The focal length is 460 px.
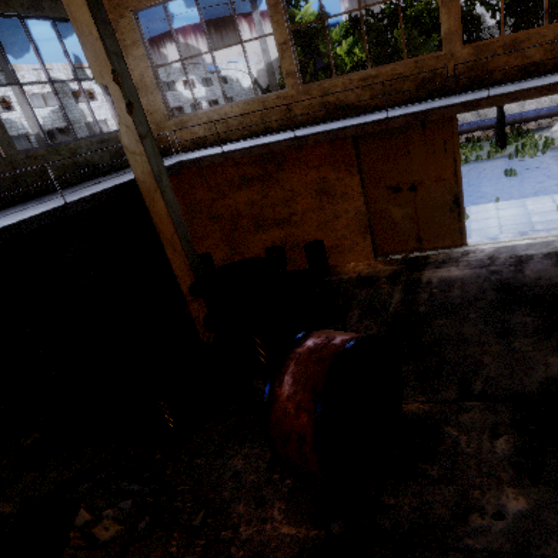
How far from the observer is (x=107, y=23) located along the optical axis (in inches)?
379

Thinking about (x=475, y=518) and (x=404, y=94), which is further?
(x=404, y=94)

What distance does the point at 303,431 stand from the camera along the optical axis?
524cm

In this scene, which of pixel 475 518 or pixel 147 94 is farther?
pixel 147 94

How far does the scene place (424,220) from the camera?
13.2 metres

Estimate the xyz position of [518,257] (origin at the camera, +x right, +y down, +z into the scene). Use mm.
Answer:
(6295, -565, 11386)

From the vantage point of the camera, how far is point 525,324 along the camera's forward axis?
844cm

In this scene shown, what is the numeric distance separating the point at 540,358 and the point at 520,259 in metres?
4.70

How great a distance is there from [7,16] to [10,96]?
3087cm

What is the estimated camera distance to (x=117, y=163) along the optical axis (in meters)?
13.8

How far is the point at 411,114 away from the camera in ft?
31.9

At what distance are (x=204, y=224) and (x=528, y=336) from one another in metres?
10.6

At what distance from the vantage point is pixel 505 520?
478cm

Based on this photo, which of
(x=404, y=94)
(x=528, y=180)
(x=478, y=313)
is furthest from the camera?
(x=528, y=180)

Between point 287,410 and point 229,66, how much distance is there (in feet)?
235

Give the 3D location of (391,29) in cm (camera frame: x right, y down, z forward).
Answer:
(602, -1280, 2500)

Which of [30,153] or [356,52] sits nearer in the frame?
[30,153]

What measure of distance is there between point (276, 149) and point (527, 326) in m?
6.83

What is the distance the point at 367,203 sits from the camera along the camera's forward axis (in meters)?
13.6

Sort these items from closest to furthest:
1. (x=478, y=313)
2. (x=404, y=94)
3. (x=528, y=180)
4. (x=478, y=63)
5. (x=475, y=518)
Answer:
(x=475, y=518), (x=478, y=313), (x=478, y=63), (x=404, y=94), (x=528, y=180)

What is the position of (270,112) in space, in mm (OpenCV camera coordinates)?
(-130, -4465, 13339)

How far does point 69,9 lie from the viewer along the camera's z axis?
939 cm

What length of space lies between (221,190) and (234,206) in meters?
0.58
